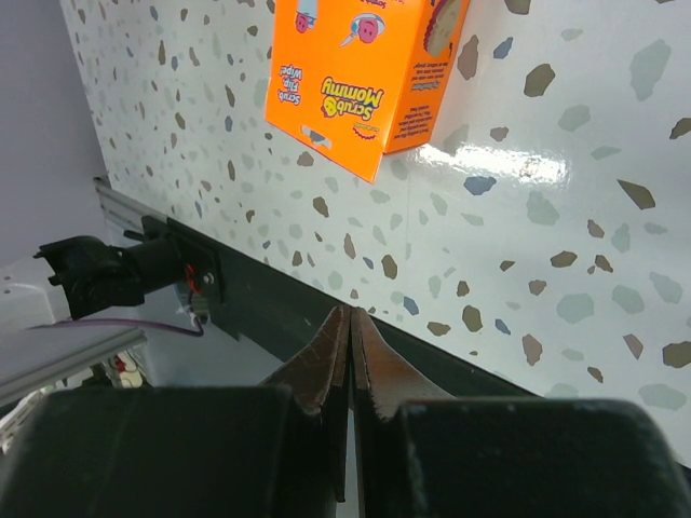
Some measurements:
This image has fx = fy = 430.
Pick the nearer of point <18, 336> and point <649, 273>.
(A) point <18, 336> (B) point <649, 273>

B

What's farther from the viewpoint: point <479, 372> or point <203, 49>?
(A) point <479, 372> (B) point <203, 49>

B

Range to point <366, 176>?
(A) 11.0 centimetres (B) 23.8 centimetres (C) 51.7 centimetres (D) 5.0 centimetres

B

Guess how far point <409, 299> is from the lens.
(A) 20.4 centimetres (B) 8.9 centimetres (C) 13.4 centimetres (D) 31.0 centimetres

D

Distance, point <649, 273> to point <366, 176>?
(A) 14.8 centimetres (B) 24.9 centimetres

A

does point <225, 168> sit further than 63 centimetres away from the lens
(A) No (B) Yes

A

